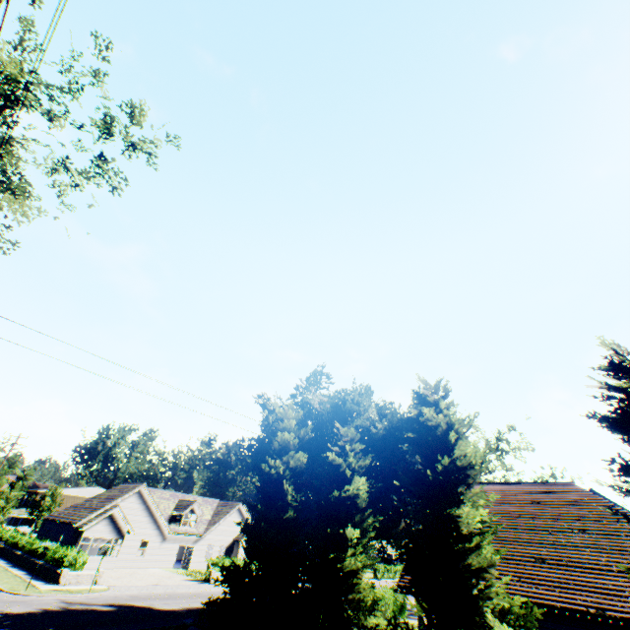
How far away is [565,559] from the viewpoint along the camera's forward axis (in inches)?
452

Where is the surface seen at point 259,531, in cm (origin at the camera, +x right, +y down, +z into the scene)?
(-253, 983, 1434)

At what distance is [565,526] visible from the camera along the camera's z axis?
12.9 m

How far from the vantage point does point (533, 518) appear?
1380 cm

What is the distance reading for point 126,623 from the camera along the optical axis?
1628 cm

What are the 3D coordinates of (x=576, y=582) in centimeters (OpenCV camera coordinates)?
(877, 897, 1057)

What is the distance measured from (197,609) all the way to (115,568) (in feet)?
62.0

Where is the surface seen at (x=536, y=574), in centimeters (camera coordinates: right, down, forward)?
(796, 930, 1129)

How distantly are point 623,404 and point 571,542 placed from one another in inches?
259

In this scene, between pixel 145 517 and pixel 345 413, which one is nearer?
pixel 345 413

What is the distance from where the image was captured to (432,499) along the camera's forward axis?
36.3ft

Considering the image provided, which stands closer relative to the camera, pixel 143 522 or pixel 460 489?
pixel 460 489

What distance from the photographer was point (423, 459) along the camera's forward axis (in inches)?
493

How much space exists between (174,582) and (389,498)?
22.1 m

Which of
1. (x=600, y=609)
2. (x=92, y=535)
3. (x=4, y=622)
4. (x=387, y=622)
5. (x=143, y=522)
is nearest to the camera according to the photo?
(x=600, y=609)

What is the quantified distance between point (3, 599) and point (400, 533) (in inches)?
910

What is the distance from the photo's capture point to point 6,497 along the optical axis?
47.5 m

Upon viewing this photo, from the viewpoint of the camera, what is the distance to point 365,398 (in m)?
21.7

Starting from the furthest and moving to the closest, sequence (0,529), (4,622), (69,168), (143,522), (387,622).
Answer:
(0,529)
(143,522)
(4,622)
(69,168)
(387,622)

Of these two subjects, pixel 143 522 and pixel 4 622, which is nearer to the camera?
pixel 4 622

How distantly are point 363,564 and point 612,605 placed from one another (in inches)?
303

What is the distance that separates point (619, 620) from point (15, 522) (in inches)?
3679

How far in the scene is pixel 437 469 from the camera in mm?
10992
